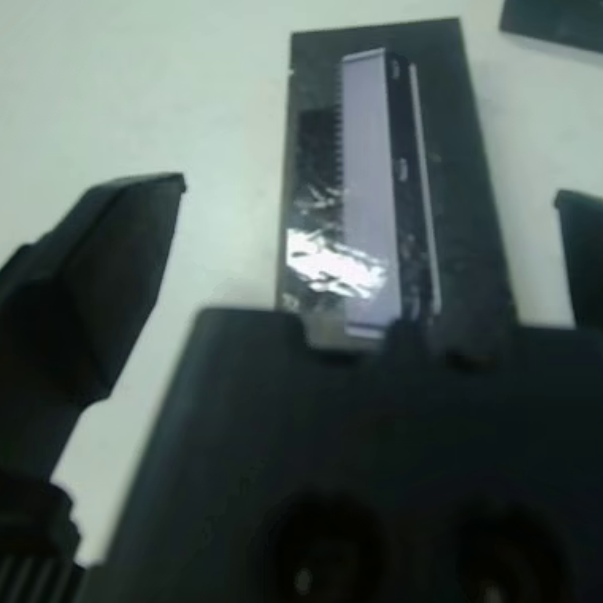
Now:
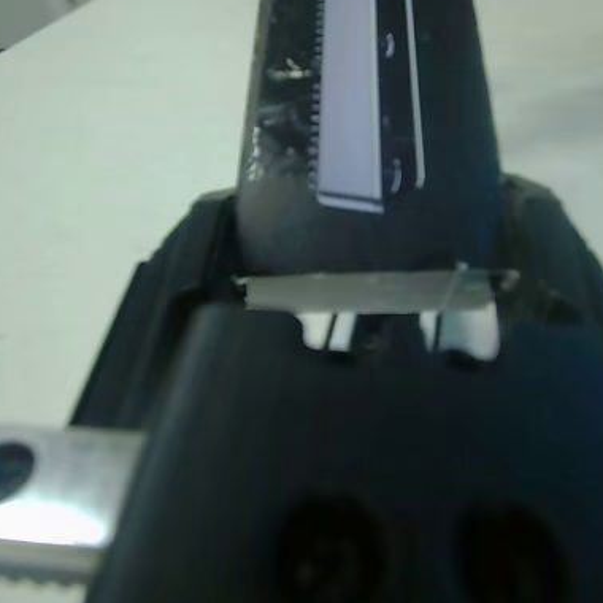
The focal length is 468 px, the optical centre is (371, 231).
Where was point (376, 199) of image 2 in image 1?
moved
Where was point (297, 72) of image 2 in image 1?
moved
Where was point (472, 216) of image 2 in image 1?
moved
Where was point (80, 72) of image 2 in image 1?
out of view
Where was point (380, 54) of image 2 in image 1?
moved
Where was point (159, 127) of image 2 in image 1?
out of view
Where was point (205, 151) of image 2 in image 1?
out of view
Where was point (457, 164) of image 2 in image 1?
moved
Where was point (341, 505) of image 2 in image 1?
on the gripper
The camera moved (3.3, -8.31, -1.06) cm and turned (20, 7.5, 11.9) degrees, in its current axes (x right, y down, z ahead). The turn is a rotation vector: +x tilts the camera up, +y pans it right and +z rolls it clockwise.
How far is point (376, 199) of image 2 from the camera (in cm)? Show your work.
In image 1: it moved, so can't triangulate
Depth ≈ 9.2 cm
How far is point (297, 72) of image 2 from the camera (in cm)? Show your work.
In image 1: it moved, so can't triangulate
Depth ≈ 10.4 cm
